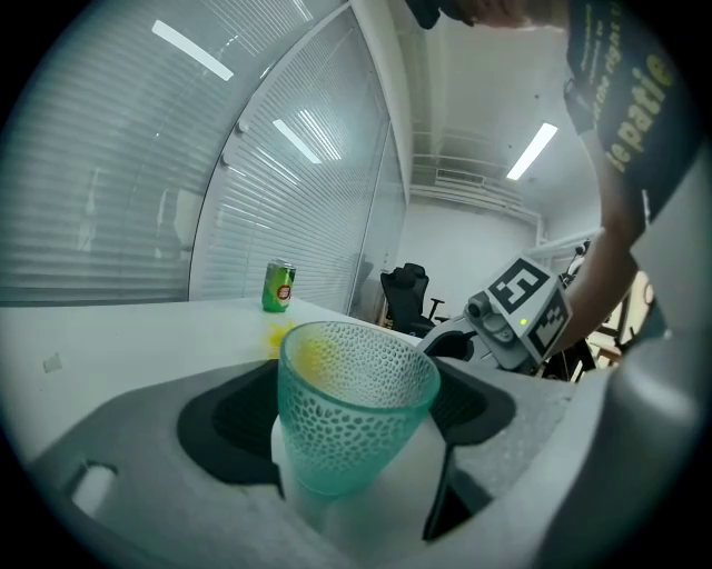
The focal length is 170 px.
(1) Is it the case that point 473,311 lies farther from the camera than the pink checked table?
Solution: I can't see the pink checked table here.
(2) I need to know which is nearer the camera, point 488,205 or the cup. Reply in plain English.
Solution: Between point 488,205 and the cup, the one that comes first in depth is the cup.
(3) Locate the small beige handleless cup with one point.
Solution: This photo doesn't show any small beige handleless cup.
